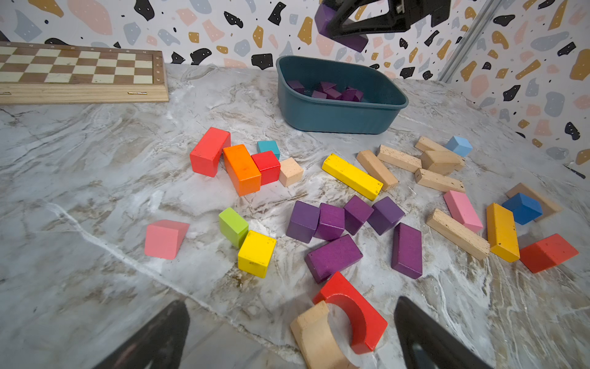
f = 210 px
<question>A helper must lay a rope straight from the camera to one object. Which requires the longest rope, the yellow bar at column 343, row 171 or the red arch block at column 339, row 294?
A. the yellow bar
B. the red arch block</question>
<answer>A.</answer>
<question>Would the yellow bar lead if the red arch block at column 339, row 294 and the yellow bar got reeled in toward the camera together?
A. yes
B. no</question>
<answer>B.</answer>
